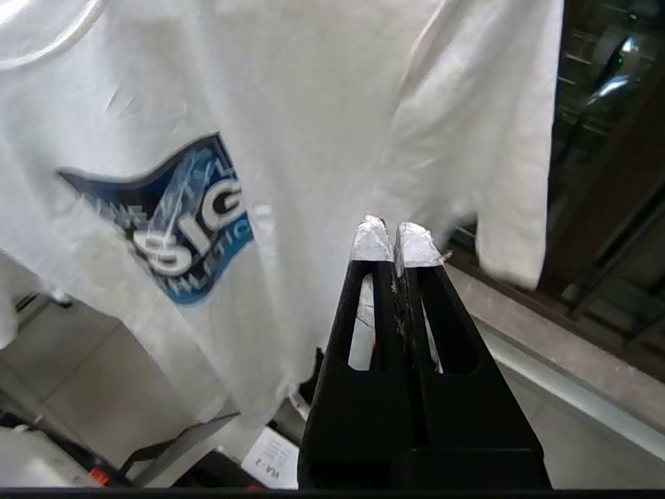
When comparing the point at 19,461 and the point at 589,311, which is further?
the point at 589,311

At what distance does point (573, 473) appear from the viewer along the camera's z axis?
107.6 centimetres

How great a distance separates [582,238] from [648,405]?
0.399 meters

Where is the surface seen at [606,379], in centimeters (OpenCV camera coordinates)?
(59.0, 28.0, 93.1)

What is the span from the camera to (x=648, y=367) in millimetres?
914

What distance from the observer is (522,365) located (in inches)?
45.23

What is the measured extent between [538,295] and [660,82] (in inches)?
22.11

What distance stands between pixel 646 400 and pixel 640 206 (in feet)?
1.502

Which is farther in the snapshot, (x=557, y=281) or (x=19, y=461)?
(x=557, y=281)

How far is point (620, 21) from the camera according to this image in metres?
0.561

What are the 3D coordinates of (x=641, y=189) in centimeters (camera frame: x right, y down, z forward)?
(49.1, -9.6, 68.6)

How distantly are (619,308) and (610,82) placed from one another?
498 mm

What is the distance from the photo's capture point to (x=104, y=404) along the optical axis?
4.015 feet

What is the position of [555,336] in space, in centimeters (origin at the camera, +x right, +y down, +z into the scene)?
(50.3, 19.6, 98.3)

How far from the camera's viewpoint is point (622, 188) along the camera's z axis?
70.2 centimetres

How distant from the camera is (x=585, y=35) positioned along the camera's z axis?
59.7 centimetres

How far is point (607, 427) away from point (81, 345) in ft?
4.687

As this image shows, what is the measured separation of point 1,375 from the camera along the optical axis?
1.217 m

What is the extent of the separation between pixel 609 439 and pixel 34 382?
1508mm

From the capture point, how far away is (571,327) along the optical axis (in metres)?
0.984
